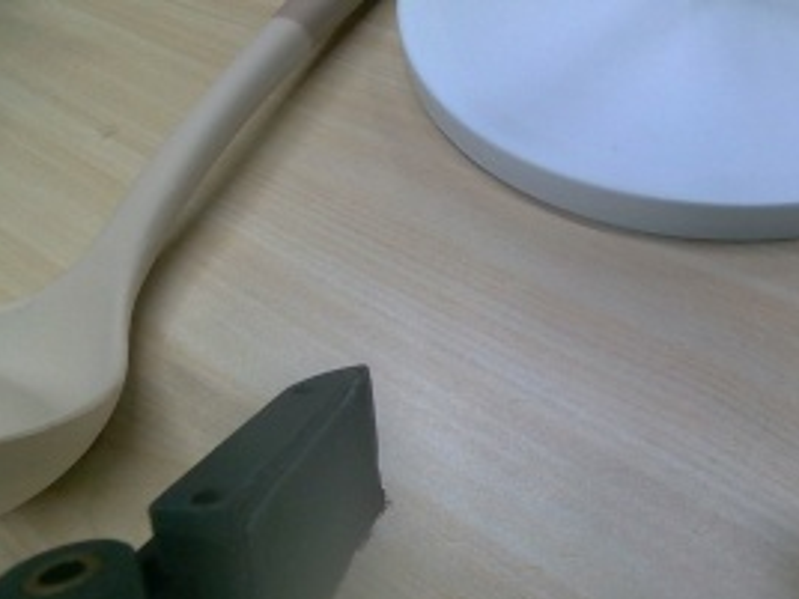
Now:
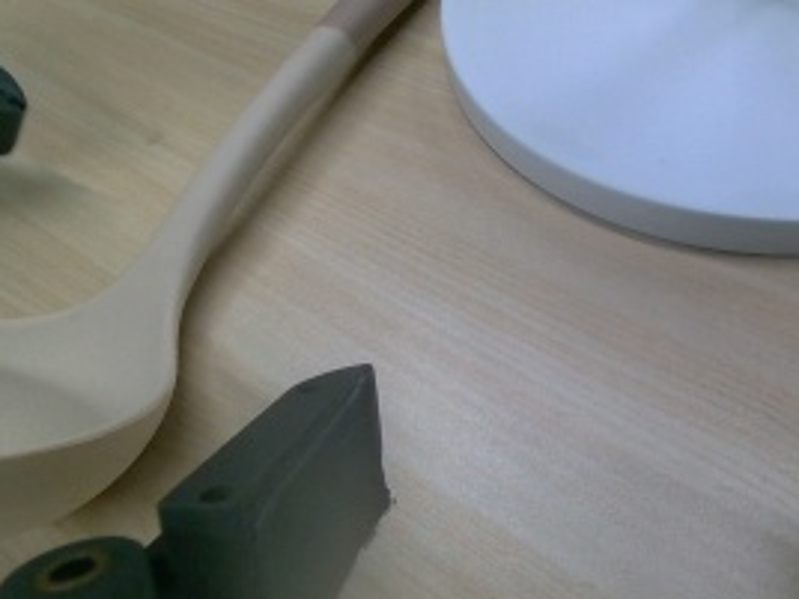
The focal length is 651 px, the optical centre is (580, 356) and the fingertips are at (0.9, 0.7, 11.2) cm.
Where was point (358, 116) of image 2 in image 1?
[315, 108]
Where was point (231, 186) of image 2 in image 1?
[183, 180]
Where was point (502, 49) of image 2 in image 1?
[458, 40]
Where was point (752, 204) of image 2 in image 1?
[703, 189]
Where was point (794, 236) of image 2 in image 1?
[744, 221]
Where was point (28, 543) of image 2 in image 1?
out of view
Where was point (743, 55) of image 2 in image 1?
[700, 48]
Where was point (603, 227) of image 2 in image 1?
[557, 215]
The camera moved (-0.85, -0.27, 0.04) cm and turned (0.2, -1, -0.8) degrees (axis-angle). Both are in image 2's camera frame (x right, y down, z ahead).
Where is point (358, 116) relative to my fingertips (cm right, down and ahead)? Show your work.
Match in image 1: (315, 108)
Lens distortion: small
Corrected for the turn = (315, 108) rotated by (-0.2, 1, 0.8) degrees = (332, 109)
Shift in x = 332 - 358 = -26 px
Pixels from centre = 332 - 580 = -248 px
Depth = (focal length * move right - pixels from centre * move ahead) / shift = (651 * (-0.85) - (-248) * 0.04) / (-26) = (-553.35 - (-9.92)) / (-26) = -543.43 / (-26) = 20.9 cm
Right of the camera = (x - centre x) * depth / focal length = (358 - 580) * 20.9 / 651 = -7.1 cm
Down from the camera = (y - centre y) * depth / focal length = (116 - 356) * 20.9 / 651 = -7.7 cm
From the fingertips = (right, down, depth) - fingertips = (-7.1, -7.7, 20.9) - (0.9, 0.7, 11.2) = (-8.0, -8.4, 9.7) cm
Between the fingers? no
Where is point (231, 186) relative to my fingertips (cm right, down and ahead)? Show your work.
Match in image 1: (183, 180)
Lens distortion: small
Corrected for the turn = (183, 180) rotated by (-0.2, 1, 0.8) degrees = (201, 179)
Shift in x = 201 - 231 = -30 px
Pixels from centre = 201 - 580 = -379 px
Depth = (focal length * move right - pixels from centre * move ahead) / shift = (651 * (-0.85) - (-379) * 0.04) / (-30) = (-553.35 - (-15.16)) / (-30) = -538.19 / (-30) = 17.9 cm
Right of the camera = (x - centre x) * depth / focal length = (231 - 580) * 17.9 / 651 = -9.6 cm
Down from the camera = (y - centre y) * depth / focal length = (186 - 356) * 17.9 / 651 = -4.7 cm
From the fingertips = (right, down, depth) - fingertips = (-9.6, -4.7, 17.9) - (0.9, 0.7, 11.2) = (-10.5, -5.4, 6.7) cm
Between the fingers? no
